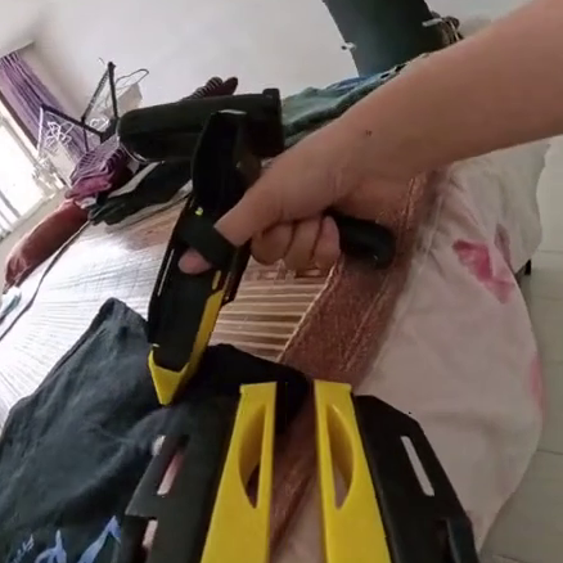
From the viewpoint of this photo, the spot at pixel (124,368) is 417 mm away.
The photo places the spot at pixel (163,72) at a depth of 3512 mm.
Of the spot at pixel (32,348) and the spot at pixel (79,90), the more distant from the viewpoint is the spot at pixel (79,90).
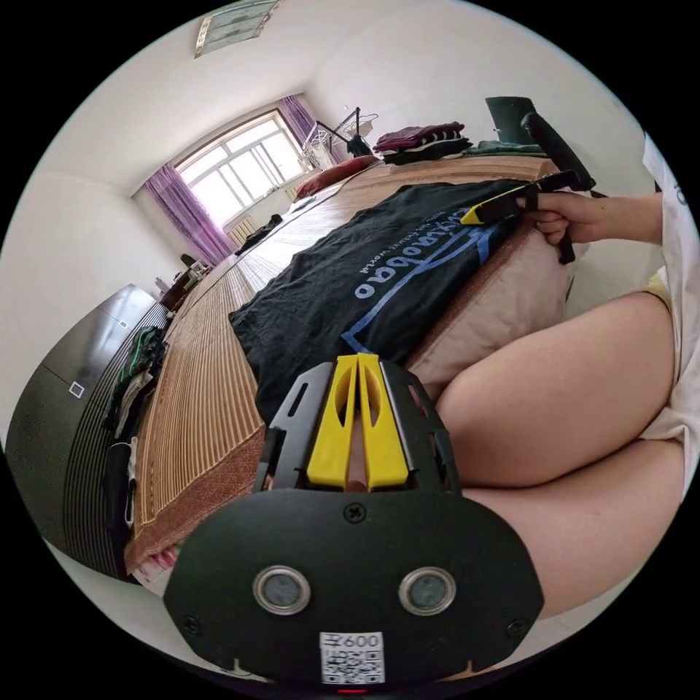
From the viewpoint of this photo, the spot at pixel (472,250) is 261 mm away.
The photo places the spot at pixel (521,474) at a depth of 109 mm.
Of the spot at pixel (246,379) and the spot at pixel (214,504), the more distant from the viewpoint is the spot at pixel (246,379).
